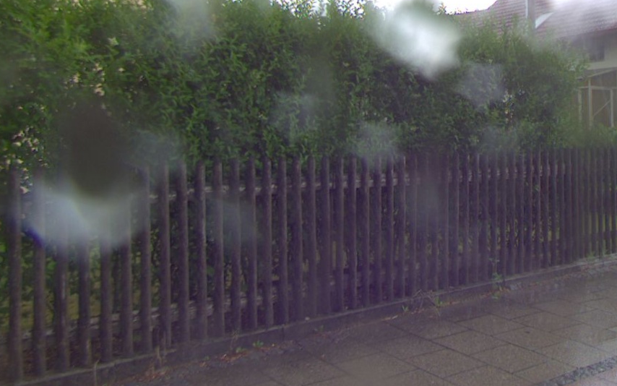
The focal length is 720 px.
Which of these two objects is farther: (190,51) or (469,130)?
(469,130)

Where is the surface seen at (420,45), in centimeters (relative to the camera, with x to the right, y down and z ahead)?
(84, -106, 525)

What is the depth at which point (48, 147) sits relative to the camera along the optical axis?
13.1ft

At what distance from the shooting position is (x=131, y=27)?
4173 millimetres

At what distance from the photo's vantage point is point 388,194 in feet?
16.7

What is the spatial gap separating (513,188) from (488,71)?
3.12 ft

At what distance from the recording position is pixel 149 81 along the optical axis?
4406 millimetres

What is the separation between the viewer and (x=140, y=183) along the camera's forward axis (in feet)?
13.6

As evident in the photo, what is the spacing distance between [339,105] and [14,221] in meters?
2.10

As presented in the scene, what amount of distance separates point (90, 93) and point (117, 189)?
580 millimetres

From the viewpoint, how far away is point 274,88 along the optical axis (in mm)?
4781

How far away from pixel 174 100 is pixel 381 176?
1441mm

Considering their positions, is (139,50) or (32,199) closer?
(32,199)

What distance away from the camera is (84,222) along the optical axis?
4293 mm

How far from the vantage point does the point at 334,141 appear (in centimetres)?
504

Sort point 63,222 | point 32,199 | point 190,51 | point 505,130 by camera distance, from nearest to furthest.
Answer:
point 32,199
point 63,222
point 190,51
point 505,130

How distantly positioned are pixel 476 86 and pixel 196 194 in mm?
2615

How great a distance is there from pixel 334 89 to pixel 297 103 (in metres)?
0.29

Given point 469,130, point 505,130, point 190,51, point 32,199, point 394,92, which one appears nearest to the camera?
point 32,199

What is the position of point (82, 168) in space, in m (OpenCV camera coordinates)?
(-1.15, -0.13, 3.94)

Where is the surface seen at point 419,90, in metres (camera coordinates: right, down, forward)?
(0.87, -0.77, 5.54)

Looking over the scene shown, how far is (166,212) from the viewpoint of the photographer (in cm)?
456
